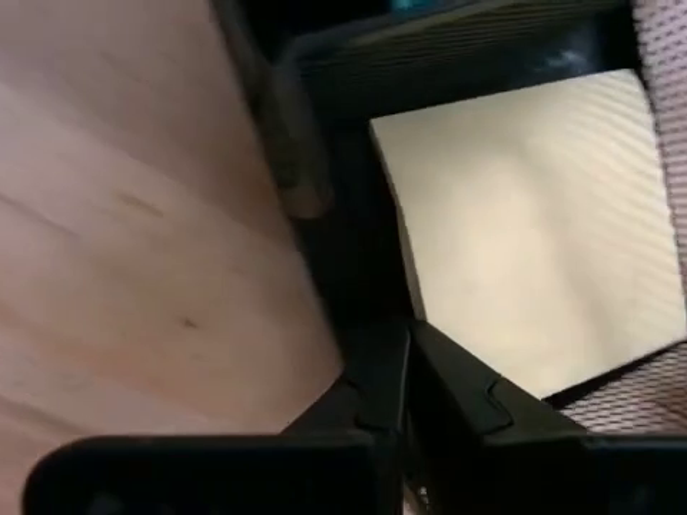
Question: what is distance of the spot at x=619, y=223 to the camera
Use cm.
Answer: Approx. 13.9 cm.

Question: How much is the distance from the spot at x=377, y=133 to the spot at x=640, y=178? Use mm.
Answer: Approx. 86 mm.

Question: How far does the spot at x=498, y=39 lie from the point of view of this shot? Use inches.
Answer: Approx. 4.7 in.

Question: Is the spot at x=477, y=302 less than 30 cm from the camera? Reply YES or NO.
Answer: YES.

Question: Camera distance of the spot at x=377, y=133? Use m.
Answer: Approx. 0.117 m.

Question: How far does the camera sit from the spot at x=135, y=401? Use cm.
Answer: Approx. 11.3 cm.

